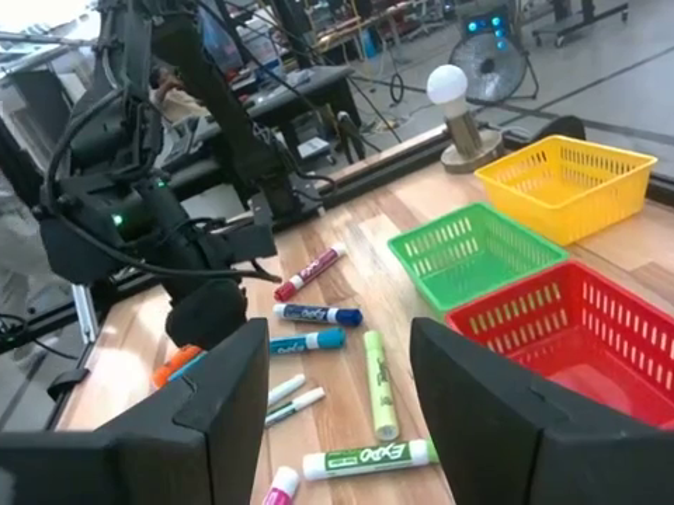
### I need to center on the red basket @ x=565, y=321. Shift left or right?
right

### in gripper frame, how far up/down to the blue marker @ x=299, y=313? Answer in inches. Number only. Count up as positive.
-8

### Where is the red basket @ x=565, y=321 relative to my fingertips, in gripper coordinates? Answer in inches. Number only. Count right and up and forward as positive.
(8, -5, 9)

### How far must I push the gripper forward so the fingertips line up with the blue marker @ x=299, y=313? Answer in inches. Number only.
15

